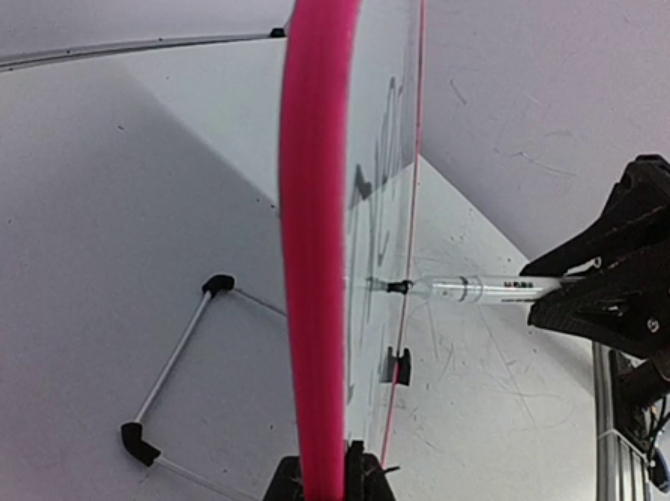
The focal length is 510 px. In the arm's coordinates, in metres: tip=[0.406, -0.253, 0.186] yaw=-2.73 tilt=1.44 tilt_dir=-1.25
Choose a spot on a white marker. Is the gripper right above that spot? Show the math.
White marker: at (490, 291)
Where the gripper would land: below the image
Gap right in the image ≈ 0.059 m
Gap up in the image ≈ 0.077 m
Image right, in the arm's axes = (cos(yaw), sin(yaw)) = (cos(-2.73), sin(-2.73)) = (-0.916, -0.400)
Image up, in the arm's axes = (-sin(yaw), cos(yaw)) = (0.400, -0.916)
Move = gap right × image right + gap up × image up = 0.059 × (-0.916, -0.400) + 0.077 × (0.400, -0.916) = (-0.023, -0.094) m
Target = tip + move = (0.406, -0.253) + (-0.023, -0.094) = (0.383, -0.347) m
Distance to move = √((-0.023)² + (-0.094)²) = 0.097 m
Lined up (within 0.02 m)? 0.097 ≥ 0.02, so no
